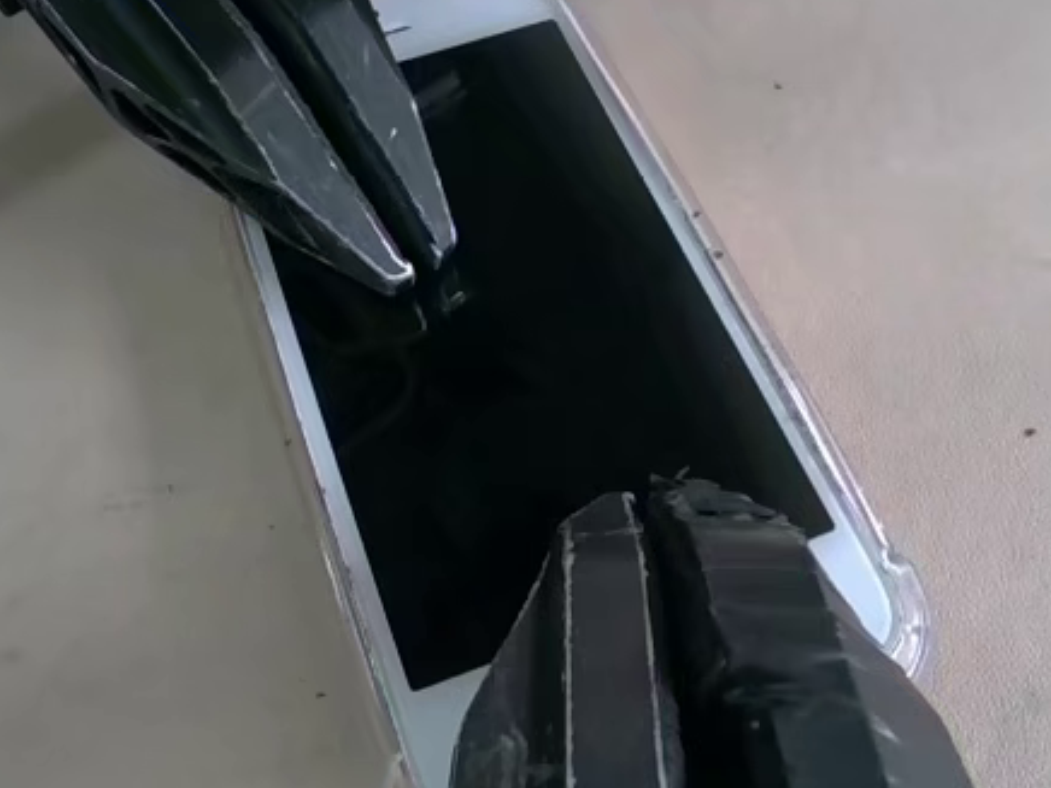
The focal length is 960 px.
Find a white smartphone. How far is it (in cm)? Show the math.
Position in the image: (601, 360)
Edge pixels: (294, 437), (743, 297)
Size in pixels = √((743 − 294)² + (437 − 297)²) = 470 px
True size ≈ 5.6 cm
Distance from the camera = focal length × true size ÷ size in pixels = 960 × 5.6 ÷ 470 = 11.4 cm
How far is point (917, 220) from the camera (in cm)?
12.4
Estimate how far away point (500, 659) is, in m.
0.068
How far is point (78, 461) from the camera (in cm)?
11.5
